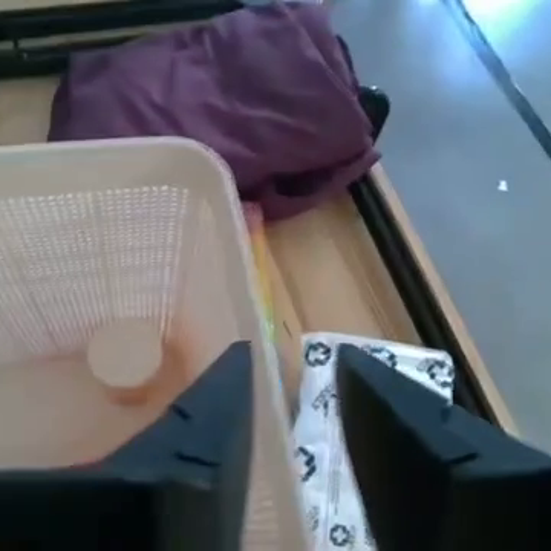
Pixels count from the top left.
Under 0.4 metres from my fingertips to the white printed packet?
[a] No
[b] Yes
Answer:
b
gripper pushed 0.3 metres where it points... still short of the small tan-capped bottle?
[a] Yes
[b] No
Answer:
b
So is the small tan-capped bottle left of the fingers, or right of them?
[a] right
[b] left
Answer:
b
